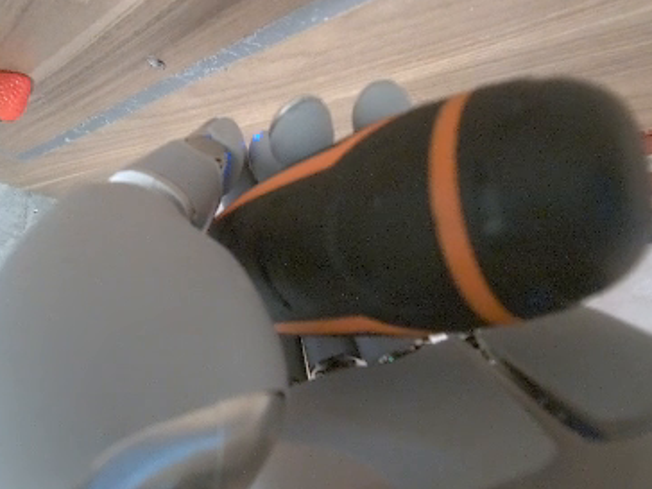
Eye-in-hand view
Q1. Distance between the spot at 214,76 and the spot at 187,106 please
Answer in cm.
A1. 7 cm

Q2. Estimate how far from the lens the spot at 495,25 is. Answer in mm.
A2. 287 mm

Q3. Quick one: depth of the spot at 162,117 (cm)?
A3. 42 cm

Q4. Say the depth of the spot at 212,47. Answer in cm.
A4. 31 cm

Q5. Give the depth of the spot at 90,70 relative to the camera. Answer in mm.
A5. 337 mm

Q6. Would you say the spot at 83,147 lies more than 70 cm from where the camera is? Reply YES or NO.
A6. NO

